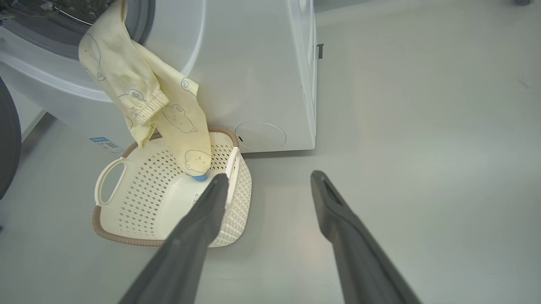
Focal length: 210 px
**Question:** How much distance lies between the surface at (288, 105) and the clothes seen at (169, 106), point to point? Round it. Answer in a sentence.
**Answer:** The straight-line distance between the surface at (288, 105) and the clothes seen at (169, 106) is 21 cm.

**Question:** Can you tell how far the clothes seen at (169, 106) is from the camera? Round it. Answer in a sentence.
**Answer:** The z-distance from the camera to the clothes seen at (169, 106) is 37 cm.

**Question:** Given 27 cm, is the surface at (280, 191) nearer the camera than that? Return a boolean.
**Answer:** False

